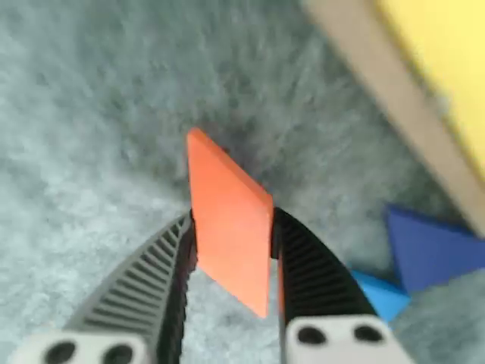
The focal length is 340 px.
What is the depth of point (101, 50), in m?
0.097
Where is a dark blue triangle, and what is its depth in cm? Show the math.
Position in the image: (433, 252)
Edge pixels: (393, 251), (471, 234)
Apparent span = sqrt((471 - 393)^2 + (251 - 234)^2) = 80 px
True span ≈ 3.0 cm
Distance = focal length * true span / apparent span = 340 * 3.0 / 80 = 12.8 cm
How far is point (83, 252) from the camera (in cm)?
13.4
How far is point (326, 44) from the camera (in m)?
0.100
